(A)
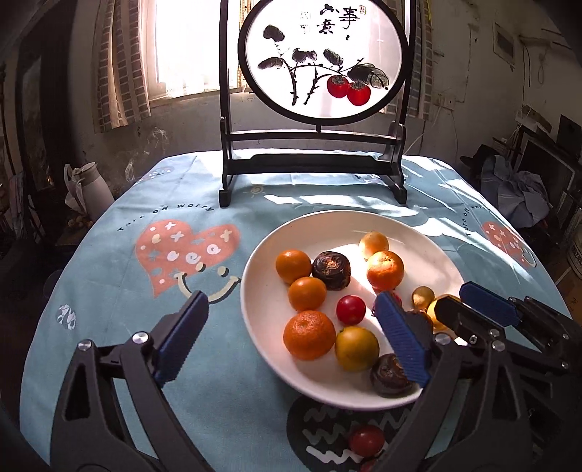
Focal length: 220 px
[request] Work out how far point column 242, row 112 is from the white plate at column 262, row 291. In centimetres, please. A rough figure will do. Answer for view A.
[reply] 93
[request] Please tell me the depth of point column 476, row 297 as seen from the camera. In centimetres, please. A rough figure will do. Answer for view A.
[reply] 12
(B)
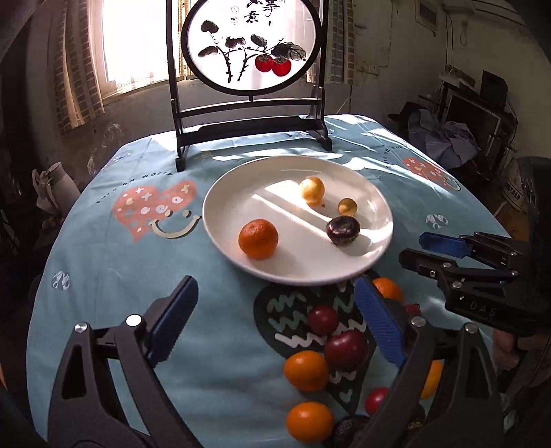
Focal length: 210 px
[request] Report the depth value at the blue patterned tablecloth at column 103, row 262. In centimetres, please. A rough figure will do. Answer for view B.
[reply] 22
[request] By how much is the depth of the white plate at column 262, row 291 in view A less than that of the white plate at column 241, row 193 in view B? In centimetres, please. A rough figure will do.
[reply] 10
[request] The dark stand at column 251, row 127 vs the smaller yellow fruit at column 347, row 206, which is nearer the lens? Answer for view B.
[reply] smaller yellow fruit
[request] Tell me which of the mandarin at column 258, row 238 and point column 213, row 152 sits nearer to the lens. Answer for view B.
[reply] mandarin at column 258, row 238
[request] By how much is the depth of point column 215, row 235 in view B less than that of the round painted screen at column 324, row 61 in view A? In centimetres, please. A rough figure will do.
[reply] 7
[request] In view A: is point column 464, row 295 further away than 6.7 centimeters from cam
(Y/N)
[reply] Y
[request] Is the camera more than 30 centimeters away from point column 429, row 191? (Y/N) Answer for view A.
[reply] Y
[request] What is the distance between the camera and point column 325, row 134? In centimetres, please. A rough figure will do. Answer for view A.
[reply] 39
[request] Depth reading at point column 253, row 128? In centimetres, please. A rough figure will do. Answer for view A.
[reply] 95
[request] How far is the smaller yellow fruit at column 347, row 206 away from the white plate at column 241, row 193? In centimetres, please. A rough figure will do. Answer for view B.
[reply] 16
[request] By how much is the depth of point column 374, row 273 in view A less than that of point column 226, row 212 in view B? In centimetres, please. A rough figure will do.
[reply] 7
